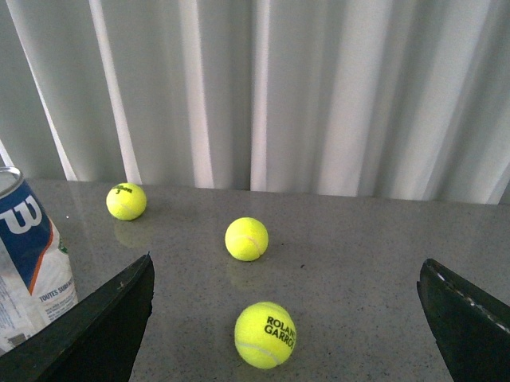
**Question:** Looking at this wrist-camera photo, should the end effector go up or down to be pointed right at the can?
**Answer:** Down.

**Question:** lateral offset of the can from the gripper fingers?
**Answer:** 18.9 cm to the left.

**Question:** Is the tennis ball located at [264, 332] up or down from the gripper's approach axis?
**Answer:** Down.

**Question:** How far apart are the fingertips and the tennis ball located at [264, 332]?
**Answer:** Approximately 25.9 cm.

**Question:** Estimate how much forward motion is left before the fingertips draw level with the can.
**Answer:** Approximately 10.8 cm.

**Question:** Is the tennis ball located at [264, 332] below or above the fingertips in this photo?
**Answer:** Below.

